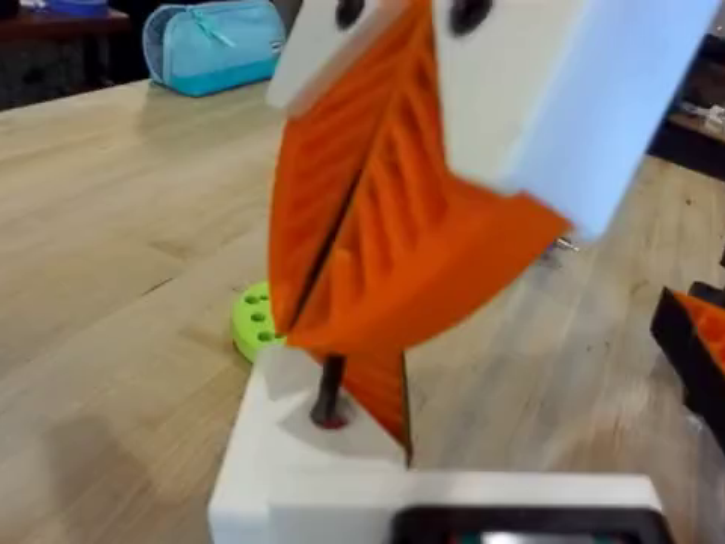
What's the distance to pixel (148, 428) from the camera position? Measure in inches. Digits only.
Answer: 13
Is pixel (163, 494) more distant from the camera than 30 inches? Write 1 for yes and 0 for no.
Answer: 0
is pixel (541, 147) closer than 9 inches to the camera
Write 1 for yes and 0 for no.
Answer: 1
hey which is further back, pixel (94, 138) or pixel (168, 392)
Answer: pixel (94, 138)
